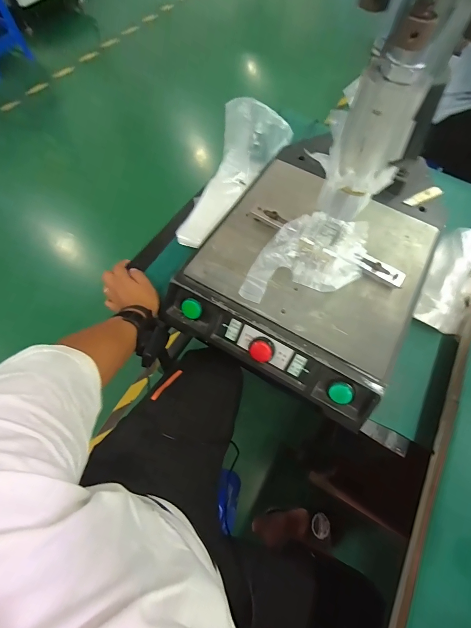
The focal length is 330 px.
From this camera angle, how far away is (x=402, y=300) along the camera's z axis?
546mm

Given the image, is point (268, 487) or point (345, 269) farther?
point (268, 487)

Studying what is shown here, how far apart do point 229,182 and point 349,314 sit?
392 millimetres

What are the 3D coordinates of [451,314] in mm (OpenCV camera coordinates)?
(403, 1, 609)

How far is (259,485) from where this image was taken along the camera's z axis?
1044 millimetres

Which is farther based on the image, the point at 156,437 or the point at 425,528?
the point at 156,437

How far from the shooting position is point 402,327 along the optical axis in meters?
0.52

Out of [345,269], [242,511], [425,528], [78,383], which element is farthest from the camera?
[242,511]

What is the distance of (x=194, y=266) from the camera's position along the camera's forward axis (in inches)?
21.90

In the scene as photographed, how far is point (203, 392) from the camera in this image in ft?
2.06

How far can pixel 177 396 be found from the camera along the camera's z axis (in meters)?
0.60

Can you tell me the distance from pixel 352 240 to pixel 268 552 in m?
0.56

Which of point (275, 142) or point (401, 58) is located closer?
point (401, 58)

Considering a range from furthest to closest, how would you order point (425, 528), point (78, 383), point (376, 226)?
point (376, 226)
point (425, 528)
point (78, 383)

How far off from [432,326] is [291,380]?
0.965ft

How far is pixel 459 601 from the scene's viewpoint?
0.38 meters

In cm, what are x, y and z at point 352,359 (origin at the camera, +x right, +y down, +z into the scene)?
(18.0, 7.0, 50.1)

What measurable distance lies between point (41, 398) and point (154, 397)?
34.8cm

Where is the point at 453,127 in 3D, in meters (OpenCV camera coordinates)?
(0.843, -0.722, 1.261)

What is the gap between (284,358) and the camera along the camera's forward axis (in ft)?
1.74

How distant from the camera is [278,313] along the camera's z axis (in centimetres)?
52.7

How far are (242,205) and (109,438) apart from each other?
19.13 inches

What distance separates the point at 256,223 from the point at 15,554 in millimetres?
554
